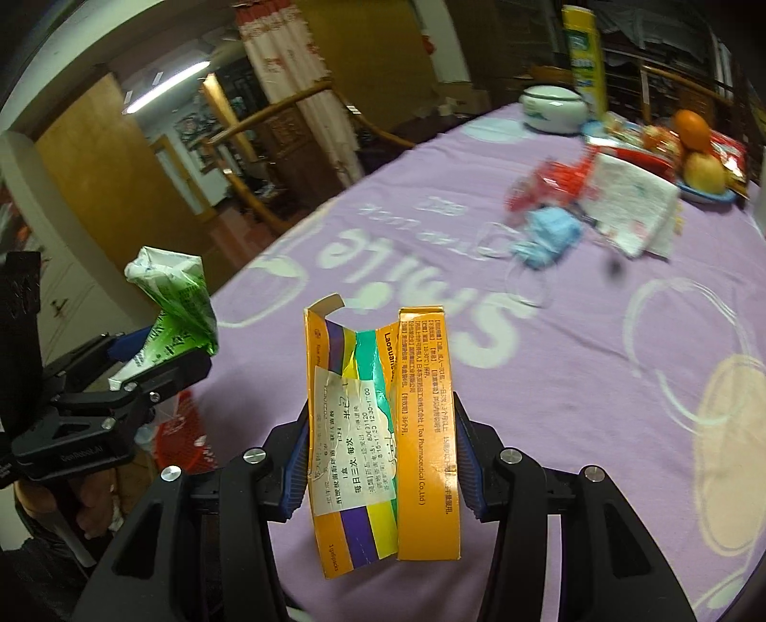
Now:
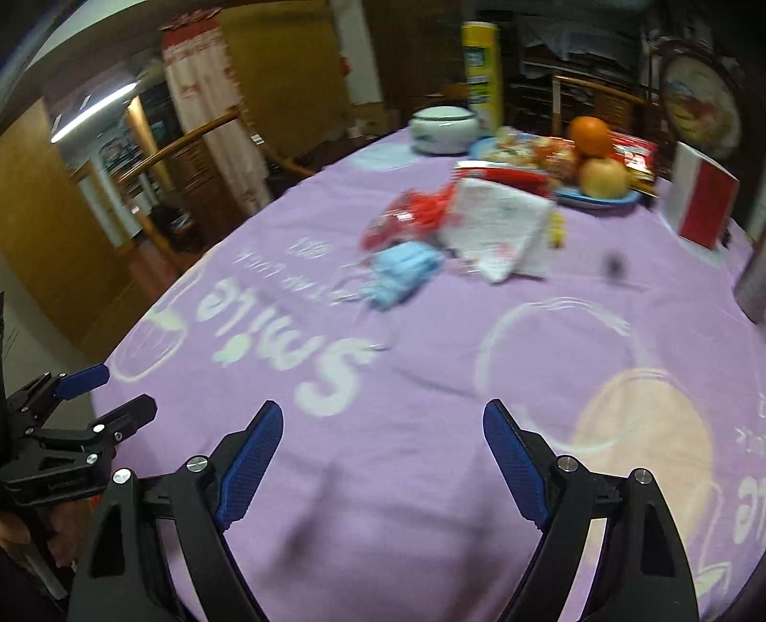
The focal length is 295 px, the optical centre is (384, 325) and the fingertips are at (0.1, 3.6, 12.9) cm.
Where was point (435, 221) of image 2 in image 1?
[575, 192]
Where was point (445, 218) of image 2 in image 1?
[584, 190]
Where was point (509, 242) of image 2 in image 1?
[643, 220]
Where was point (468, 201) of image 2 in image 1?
[605, 176]
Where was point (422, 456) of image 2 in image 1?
[582, 413]
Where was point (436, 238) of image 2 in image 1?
[576, 208]
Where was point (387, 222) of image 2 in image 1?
[535, 185]
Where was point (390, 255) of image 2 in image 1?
[541, 216]
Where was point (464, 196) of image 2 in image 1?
[601, 171]
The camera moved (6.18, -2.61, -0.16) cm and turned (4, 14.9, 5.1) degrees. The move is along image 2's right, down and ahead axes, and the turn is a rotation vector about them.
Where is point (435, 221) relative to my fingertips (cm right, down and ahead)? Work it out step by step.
Match in image 1: (575, 192)
Lens distortion: too large to triangulate
Depth: about 26.6 cm
Right of the camera: about 4.8 cm
Down from the camera: about -9.9 cm
Offset = (right, down, depth) - fingertips = (4.8, -9.9, 26.6) - (0.1, 3.6, 12.9) = (4.7, -13.5, 13.7) cm
Between the fingers? no
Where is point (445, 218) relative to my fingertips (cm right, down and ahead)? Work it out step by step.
Match in image 1: (584, 190)
Lens distortion: too large to triangulate
Depth: about 27.4 cm
Right of the camera: about 6.0 cm
Down from the camera: about -10.6 cm
Offset = (right, down, depth) - fingertips = (6.0, -10.6, 27.4) - (0.1, 3.6, 12.9) = (5.9, -14.2, 14.5) cm
Between the fingers? no
